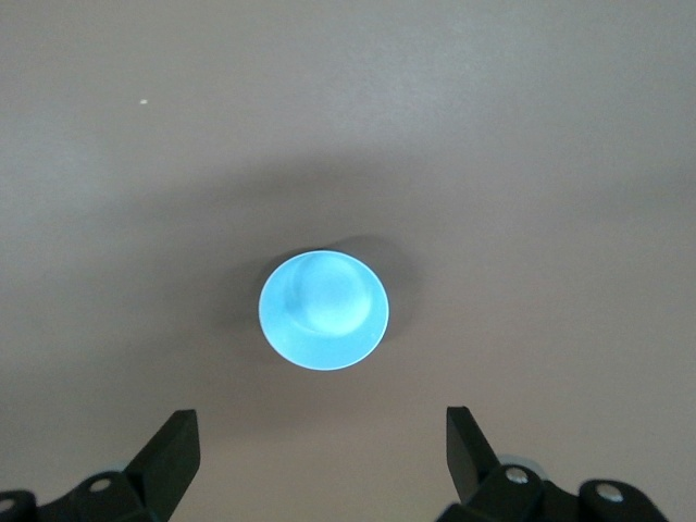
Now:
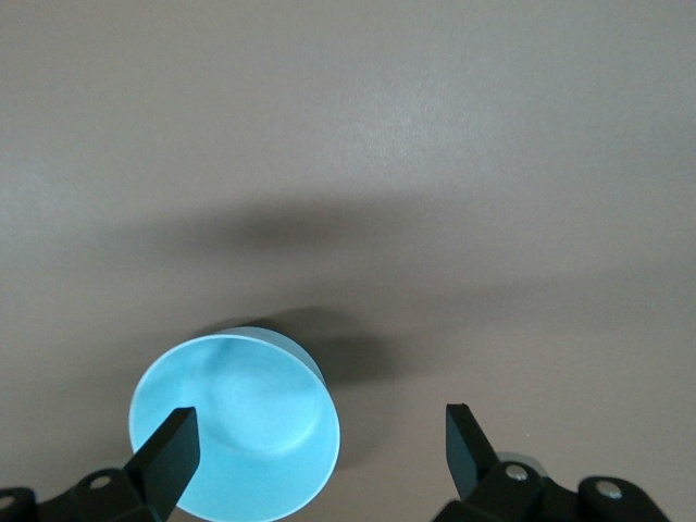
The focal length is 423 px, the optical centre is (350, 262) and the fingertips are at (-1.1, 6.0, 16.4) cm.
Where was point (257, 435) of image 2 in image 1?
[329, 322]
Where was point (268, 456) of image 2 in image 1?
[336, 335]
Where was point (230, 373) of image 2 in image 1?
[310, 283]
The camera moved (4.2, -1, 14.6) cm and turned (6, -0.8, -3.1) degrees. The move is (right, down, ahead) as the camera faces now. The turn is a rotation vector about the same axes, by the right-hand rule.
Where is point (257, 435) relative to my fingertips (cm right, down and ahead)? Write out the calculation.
Same point in image 1: (329, 322)
Lens distortion: small
Without the rotation = (329, 322) rotated by (-6, 0.8, 3.1) degrees = (330, 367)
Shift in x = 330 - 257 = 73 px
Pixels from centre = 330 - 350 = -20 px
Depth = (focal length · move right - pixels from centre · move ahead) / shift = (423 · 4.2 - (-20) · 14.6) / 73 = (1776.6 - (-292)) / 73 = 2068.6 / 73 = 28.3 cm
Right of the camera = (x - centre x) · depth / focal length = (257 - 350) · 28.3 / 423 = -6.2 cm
Down from the camera = (y - centre y) · depth / focal length = (435 - 262) · 28.3 / 423 = 11.6 cm
Offset = (right, down, depth) - fingertips = (-6.2, 11.6, 28.3) - (-1.1, 6.0, 16.4) = (-5.1, 5.6, 11.9) cm
Between the fingers? no
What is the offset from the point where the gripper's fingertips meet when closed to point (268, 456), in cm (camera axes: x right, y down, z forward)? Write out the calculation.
Same point in image 1: (336, 335)
Lens distortion: small
Without the rotation = (336, 335) rotated by (-6, 0.8, 3.1) degrees = (336, 381)
Shift in y = 381 - 456 = -75 px
Pixels from centre = 381 - 262 = 119 px
Depth = (focal length · move down - pixels from centre · move ahead) / shift = (423 · (-1) - 119 · 14.6) / (-75) = (-423 - 1737.4) / (-75) = -2160.4 / (-75) = 28.8 cm
Right of the camera = (x - centre x) · depth / focal length = (268 - 350) · 28.8 / 423 = -5.6 cm
Down from the camera = (y - centre y) · depth / focal length = (456 - 262) · 28.8 / 423 = 13.2 cm
Offset = (right, down, depth) - fingertips = (-5.6, 13.2, 28.8) - (-1.1, 6.0, 16.4) = (-4.5, 7.2, 12.4) cm
Between the fingers? no
